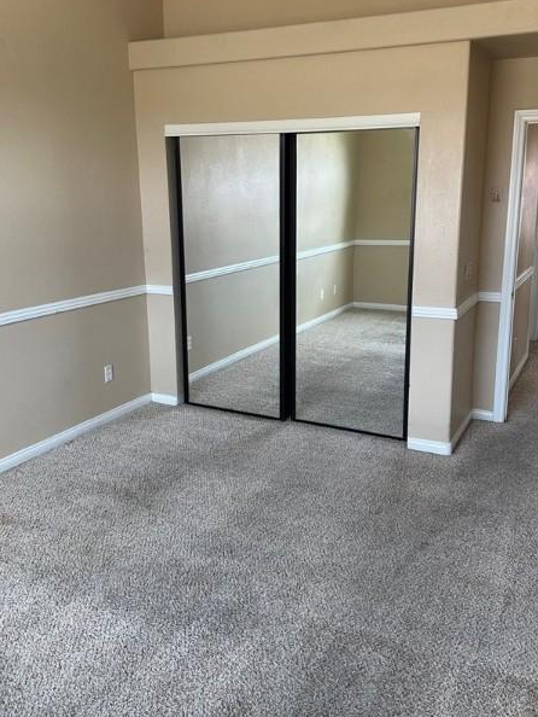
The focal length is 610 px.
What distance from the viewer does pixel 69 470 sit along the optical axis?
3552 mm

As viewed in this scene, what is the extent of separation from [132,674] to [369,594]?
0.93 meters

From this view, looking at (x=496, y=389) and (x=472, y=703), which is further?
(x=496, y=389)

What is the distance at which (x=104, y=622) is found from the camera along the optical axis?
2350mm

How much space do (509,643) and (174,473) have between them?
75.6 inches

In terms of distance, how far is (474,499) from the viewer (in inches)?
125

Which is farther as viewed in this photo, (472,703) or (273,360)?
(273,360)

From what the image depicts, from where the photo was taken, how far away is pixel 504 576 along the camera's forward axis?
2.56 meters

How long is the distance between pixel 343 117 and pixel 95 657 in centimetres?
291

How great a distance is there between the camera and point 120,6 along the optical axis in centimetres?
376

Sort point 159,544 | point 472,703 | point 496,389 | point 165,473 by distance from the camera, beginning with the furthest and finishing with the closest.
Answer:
point 496,389
point 165,473
point 159,544
point 472,703

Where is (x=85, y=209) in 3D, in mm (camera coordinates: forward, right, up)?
(3756, -1134, 921)

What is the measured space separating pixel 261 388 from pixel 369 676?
2.45m

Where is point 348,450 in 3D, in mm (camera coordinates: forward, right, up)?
(3739, 482, -557)

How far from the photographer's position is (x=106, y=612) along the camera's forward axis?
2400 millimetres

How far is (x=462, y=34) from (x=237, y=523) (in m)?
2.69

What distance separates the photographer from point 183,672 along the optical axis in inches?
83.1

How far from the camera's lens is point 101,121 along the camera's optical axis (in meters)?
3.78

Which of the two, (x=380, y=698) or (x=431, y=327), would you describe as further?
(x=431, y=327)

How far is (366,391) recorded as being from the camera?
4.06 metres

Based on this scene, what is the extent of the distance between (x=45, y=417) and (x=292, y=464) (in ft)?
4.95

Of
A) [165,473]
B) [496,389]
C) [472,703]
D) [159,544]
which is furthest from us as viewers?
[496,389]

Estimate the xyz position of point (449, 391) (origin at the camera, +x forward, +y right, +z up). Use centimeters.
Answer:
(359, 106, -19)
